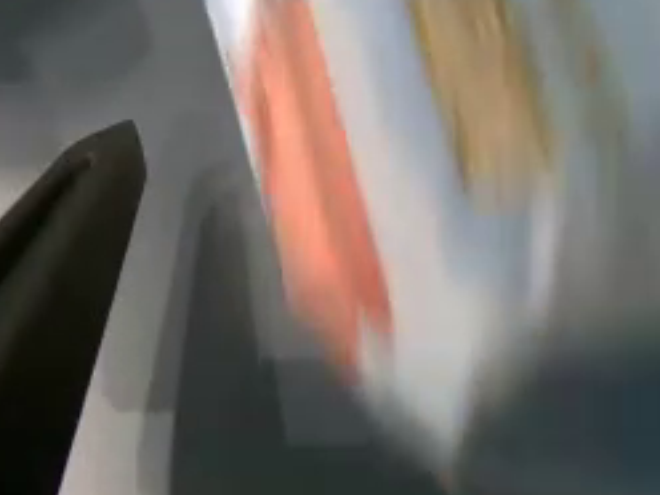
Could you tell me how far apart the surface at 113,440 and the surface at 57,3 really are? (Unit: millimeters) That's roughly 80 mm.
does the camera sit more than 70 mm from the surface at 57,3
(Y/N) Y
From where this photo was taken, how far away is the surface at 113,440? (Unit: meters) Roughly 0.163 m.
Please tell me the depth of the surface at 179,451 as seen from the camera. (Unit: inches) 6.5 in or so.
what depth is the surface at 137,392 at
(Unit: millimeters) The surface at 137,392 sits about 164 mm away.
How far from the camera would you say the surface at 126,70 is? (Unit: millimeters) About 168 mm.
